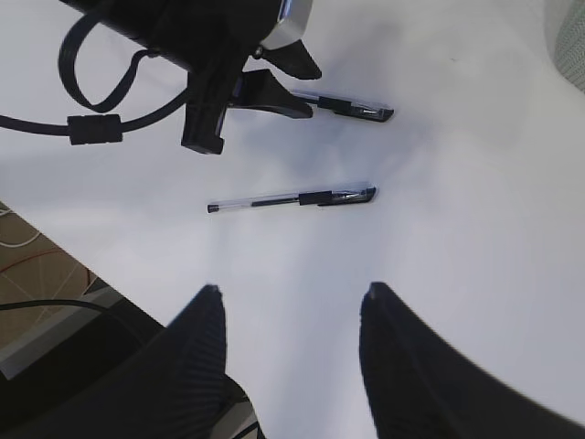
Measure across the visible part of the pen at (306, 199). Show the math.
Real span ≈ 15.0 cm
Edges: (207, 210), (375, 193)
Span in pixels = sqrt((375 - 207)^2 + (210 - 193)^2) = 169 px
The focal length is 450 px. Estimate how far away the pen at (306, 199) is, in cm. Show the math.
Distance from the camera = focal length * real span / span in pixels = 450 * 15.0 / 169 = 39.9 cm
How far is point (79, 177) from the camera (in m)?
0.429
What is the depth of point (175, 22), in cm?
23.7
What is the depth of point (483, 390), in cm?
7.2
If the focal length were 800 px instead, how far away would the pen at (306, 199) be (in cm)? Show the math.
Distance from the camera = focal length * real span / span in pixels = 800 * 15.0 / 169 = 71.0 cm
